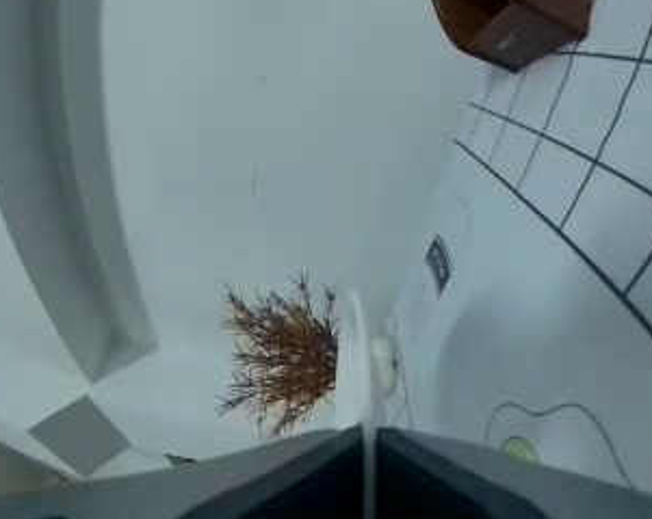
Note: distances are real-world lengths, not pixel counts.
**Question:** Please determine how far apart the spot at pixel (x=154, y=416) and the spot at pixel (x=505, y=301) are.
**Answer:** 90.2 centimetres.

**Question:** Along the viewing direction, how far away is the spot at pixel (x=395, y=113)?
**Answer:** 46.9 centimetres.

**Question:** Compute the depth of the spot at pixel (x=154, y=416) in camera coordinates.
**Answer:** 78.5 centimetres.

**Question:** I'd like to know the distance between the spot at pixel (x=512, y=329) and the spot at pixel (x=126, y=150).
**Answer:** 64.6 centimetres.

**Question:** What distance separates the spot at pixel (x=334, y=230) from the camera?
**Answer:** 60.8 centimetres.

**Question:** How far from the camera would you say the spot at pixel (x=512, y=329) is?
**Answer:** 21.0 centimetres.

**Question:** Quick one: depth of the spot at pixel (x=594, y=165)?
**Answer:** 15.0 centimetres.

